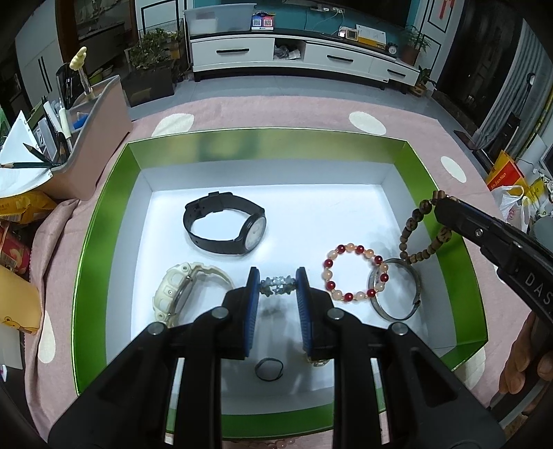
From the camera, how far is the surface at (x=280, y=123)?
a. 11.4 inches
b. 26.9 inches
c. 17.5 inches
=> a
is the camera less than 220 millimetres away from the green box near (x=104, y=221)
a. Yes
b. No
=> a
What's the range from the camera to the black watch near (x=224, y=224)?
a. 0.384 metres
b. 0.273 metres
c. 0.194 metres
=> c
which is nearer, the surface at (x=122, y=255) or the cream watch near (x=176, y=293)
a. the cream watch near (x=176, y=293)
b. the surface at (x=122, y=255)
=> a
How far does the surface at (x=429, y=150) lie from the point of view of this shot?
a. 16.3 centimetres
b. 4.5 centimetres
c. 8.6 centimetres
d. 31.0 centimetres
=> d
